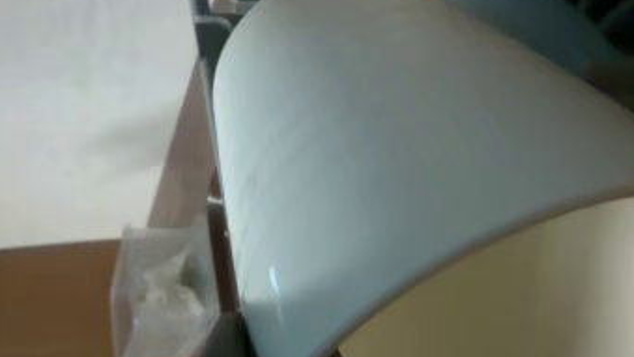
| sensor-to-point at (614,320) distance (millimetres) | 139 |
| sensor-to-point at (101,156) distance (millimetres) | 983 |
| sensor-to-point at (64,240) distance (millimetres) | 1290 |
